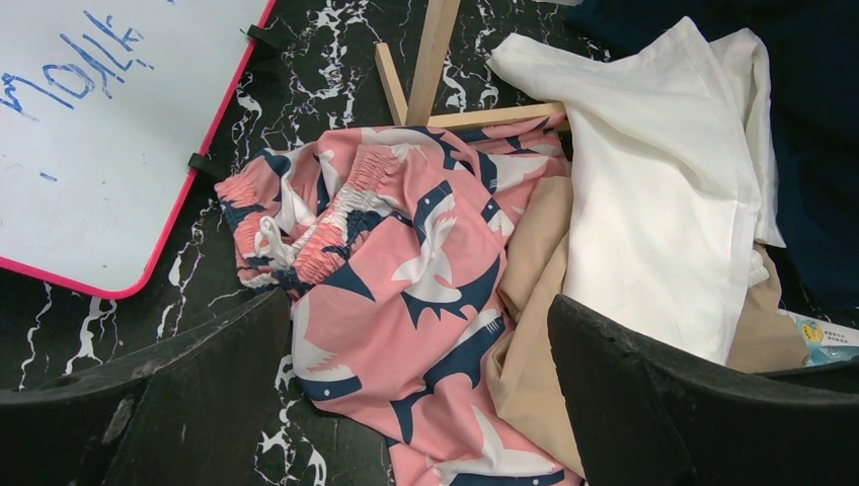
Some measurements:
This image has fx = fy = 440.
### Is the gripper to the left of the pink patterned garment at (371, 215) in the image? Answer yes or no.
No

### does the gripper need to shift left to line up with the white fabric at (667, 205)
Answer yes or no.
No

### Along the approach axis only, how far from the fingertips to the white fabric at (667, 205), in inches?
That'd be 7.5 inches.

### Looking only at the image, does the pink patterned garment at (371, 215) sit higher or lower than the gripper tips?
In the image, the pink patterned garment at (371, 215) appears higher than the gripper tips.

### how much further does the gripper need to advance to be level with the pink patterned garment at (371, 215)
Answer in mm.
The pink patterned garment at (371, 215) is 157 millimetres ahead.

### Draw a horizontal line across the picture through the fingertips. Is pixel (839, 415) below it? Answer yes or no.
Yes.

